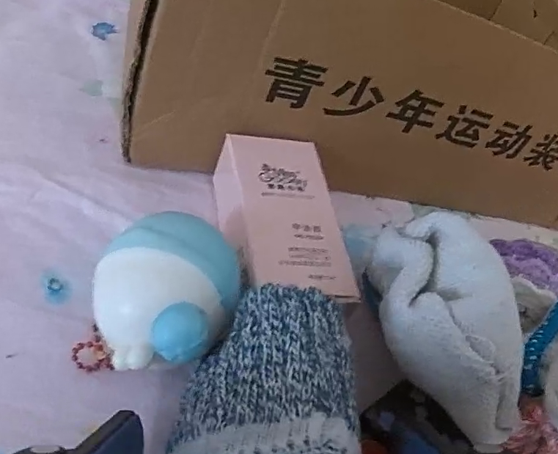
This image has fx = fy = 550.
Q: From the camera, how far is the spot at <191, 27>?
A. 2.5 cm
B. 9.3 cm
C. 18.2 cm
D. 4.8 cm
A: C.
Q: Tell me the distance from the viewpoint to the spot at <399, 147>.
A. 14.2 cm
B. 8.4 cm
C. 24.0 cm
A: C.
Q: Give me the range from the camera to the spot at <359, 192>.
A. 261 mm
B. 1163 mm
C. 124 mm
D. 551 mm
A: A.
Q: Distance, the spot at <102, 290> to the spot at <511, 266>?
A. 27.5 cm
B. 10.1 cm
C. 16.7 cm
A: C.
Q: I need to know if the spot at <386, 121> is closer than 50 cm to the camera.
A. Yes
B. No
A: A.
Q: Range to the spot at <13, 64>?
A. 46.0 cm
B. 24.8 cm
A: B.
